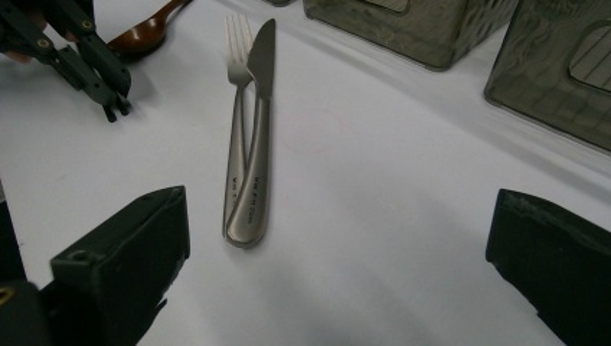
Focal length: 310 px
> Need depth of pixel [522, 178] from the camera.
In this image, the depth of pixel [522, 178] is roughly 15.9 centimetres.
> Please give distance of pixel [528, 23] from pixel [123, 126].
Pixel [528, 23] and pixel [123, 126] are 25.6 centimetres apart.
> What's the depth of pixel [221, 140] in this frame?
From the lens, pixel [221, 140] is about 20.2 centimetres away.
> Say the depth of pixel [163, 147].
Along the camera's viewing axis, pixel [163, 147] is 20.5 centimetres out.
> Estimate depth: pixel [323, 81].
The camera depth at pixel [323, 81] is 22.6 centimetres.
> What is the depth value of pixel [466, 222]?
Seen from the camera, pixel [466, 222] lies at a depth of 14.8 centimetres.
